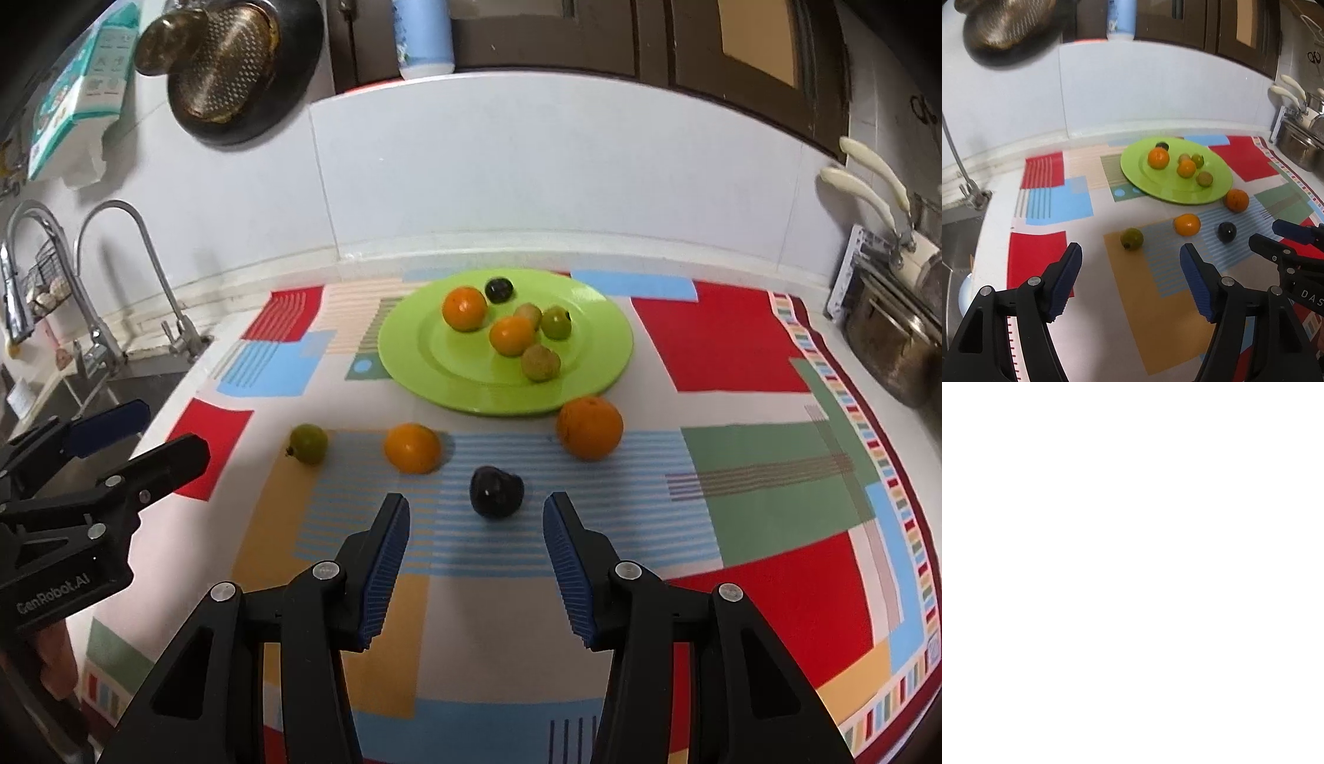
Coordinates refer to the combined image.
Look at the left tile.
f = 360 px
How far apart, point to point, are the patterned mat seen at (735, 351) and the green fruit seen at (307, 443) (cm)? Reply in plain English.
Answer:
In the real scene, the patterned mat seen at (735, 351) and the green fruit seen at (307, 443) are separated by 38.7 cm, point to point.
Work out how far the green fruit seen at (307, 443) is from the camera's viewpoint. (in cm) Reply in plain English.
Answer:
Along the camera's viewing axis, the green fruit seen at (307, 443) is 22.2 cm out.
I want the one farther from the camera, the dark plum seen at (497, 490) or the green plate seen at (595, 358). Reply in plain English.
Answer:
Between the dark plum seen at (497, 490) and the green plate seen at (595, 358), the one lying at greater depth is the green plate.
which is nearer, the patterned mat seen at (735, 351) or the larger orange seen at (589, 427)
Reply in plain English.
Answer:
When the patterned mat seen at (735, 351) and the larger orange seen at (589, 427) are compared by distance to the camera, the closer is the larger orange.
